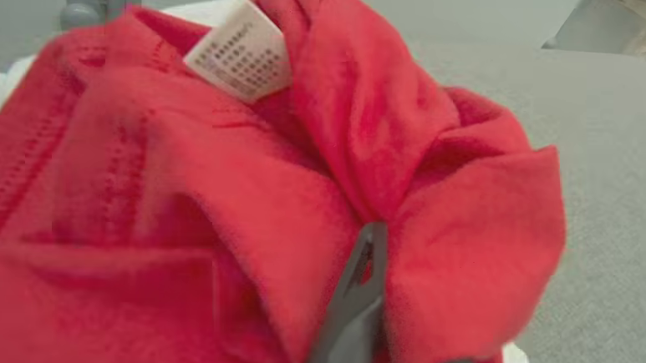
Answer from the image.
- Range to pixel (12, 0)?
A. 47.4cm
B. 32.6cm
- A
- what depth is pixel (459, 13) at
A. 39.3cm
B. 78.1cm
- B
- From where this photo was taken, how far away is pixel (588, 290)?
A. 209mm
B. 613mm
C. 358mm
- A
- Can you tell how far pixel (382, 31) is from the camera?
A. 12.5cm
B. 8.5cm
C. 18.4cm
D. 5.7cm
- A
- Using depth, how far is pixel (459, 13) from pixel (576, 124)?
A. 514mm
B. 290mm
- A
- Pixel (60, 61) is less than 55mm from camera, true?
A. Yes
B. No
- B
